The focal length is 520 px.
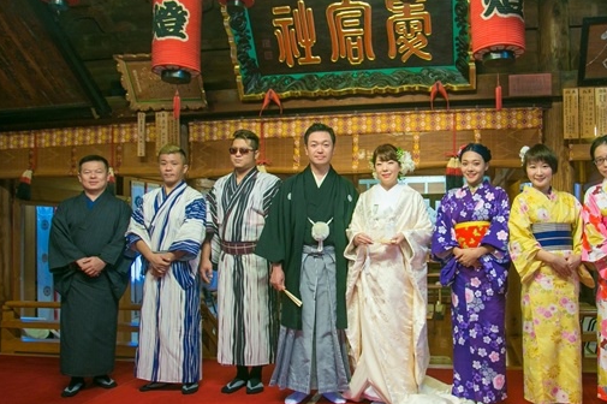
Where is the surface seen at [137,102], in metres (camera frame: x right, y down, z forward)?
(-1.88, -1.15, 6.42)

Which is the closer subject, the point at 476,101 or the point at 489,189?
the point at 489,189

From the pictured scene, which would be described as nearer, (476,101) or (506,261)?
(506,261)

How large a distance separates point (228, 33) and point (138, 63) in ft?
4.10

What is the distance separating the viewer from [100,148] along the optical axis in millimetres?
6690

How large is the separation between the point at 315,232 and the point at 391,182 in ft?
2.44

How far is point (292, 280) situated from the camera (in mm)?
4334

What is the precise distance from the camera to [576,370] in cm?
353

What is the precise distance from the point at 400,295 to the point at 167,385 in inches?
95.2

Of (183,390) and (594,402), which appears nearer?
(594,402)

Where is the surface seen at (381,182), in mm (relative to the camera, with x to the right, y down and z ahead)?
(652, -163, 4201)

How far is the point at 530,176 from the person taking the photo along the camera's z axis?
3804 mm

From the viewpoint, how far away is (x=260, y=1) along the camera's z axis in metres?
5.58

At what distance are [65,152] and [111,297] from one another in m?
2.60

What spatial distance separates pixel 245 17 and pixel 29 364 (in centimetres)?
451

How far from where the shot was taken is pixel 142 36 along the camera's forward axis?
7042 millimetres

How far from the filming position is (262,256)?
14.5ft

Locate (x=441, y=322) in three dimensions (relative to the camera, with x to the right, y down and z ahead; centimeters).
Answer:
(155, 135, 561)

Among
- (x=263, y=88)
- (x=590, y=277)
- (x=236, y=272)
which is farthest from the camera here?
(x=263, y=88)

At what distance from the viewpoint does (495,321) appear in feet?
12.2

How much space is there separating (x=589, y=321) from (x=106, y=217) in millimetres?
6316

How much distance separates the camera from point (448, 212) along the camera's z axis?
405 centimetres

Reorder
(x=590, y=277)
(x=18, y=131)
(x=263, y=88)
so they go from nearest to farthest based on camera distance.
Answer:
(x=590, y=277), (x=263, y=88), (x=18, y=131)
